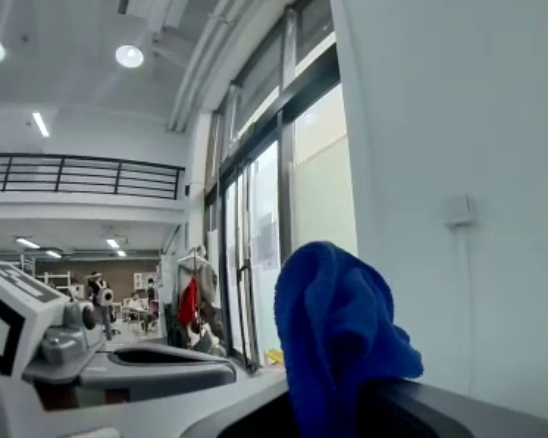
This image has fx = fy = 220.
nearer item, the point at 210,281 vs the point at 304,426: point at 304,426
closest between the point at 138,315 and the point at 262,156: point at 262,156
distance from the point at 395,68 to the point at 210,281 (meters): 3.11
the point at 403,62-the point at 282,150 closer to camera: point at 403,62
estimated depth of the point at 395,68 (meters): 0.73
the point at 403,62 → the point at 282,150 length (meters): 1.31
